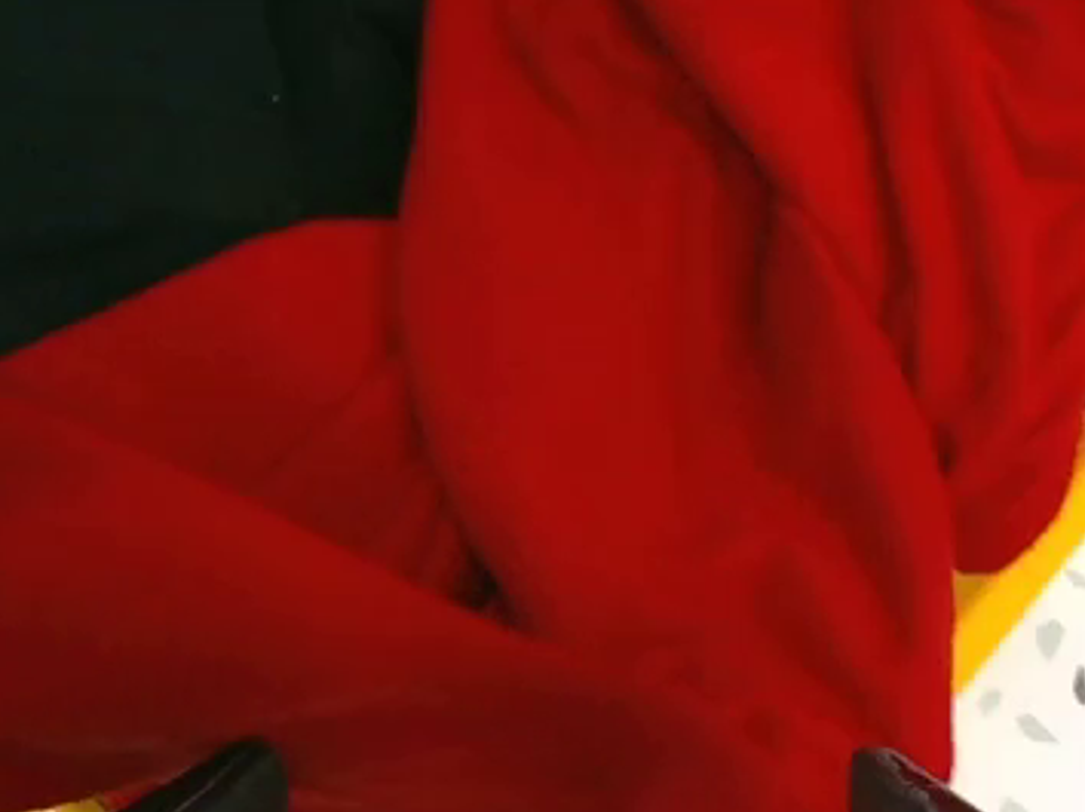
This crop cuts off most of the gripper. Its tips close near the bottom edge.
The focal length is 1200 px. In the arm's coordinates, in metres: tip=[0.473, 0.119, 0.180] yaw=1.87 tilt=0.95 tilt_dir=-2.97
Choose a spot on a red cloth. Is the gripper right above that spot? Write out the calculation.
Red cloth: pixel (829, 142)
Spot straight below the gripper: (551, 772)
Gap right in the picture ≈ 0.049 m
Gap up in the picture ≈ 0.101 m
Picture right, in the arm's axes = (cos(yaw), sin(yaw)) = (cos(1.87), sin(1.87)) = (-0.295, 0.956)
Picture up, in the arm's axes = (-sin(yaw), cos(yaw)) = (-0.956, -0.295)
Move = gap right × picture right + gap up × picture up = 0.049 × (-0.295, 0.956) + 0.101 × (-0.956, -0.295) = (-0.111, 0.017) m
Target = tip + move = (0.473, 0.119) + (-0.111, 0.017) = (0.362, 0.136) m
Distance to move = √((-0.111)² + 0.017²) = 0.112 m
Lined up (within 0.02 m)? 0.112 ≥ 0.02, so no
